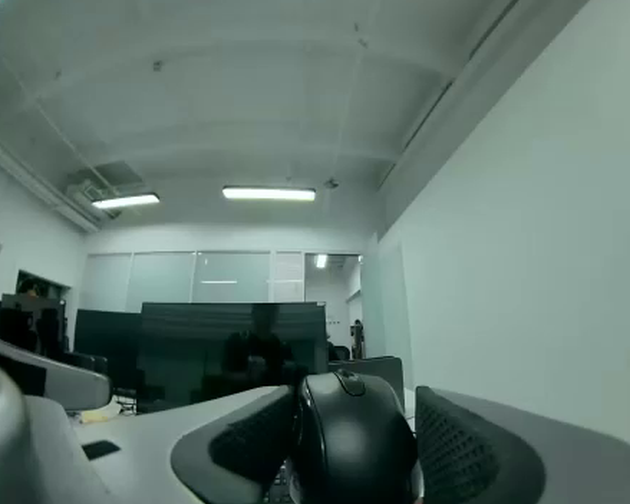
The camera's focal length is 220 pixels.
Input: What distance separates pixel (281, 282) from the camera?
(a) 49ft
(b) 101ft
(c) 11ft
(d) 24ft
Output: c
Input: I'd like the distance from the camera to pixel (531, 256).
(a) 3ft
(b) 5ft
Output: a
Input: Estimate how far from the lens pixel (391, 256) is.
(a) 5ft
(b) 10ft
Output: b
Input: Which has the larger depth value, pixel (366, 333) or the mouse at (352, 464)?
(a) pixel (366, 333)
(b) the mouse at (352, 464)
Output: a
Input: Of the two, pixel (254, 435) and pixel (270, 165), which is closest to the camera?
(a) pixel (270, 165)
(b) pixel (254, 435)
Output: b
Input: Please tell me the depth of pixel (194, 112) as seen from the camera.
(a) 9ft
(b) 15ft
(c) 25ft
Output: a
